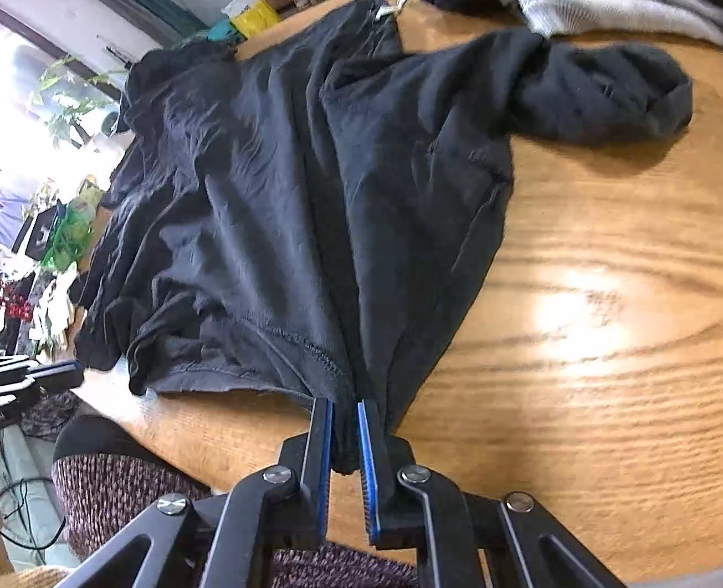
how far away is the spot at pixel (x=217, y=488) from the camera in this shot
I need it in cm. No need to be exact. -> That's 16 centimetres.
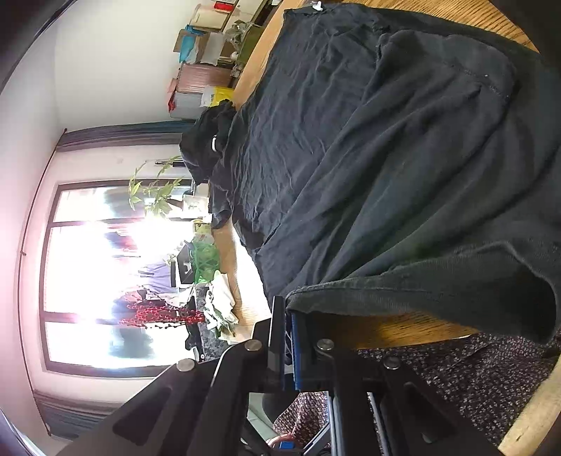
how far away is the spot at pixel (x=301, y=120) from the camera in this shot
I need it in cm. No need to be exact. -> That's 23 centimetres.
